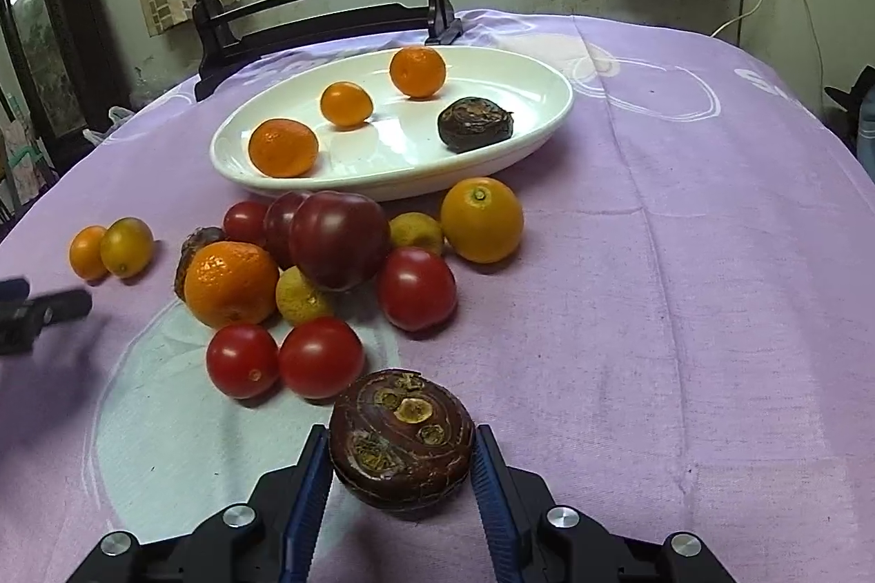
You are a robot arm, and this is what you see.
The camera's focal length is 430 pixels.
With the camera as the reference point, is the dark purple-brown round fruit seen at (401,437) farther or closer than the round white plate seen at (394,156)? Closer.
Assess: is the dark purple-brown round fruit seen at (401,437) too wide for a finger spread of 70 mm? Nope.
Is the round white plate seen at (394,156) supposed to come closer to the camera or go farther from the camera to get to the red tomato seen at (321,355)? Closer.
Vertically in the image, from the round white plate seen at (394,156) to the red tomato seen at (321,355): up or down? Down.
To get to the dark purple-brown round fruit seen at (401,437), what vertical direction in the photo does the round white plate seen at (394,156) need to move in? Down.
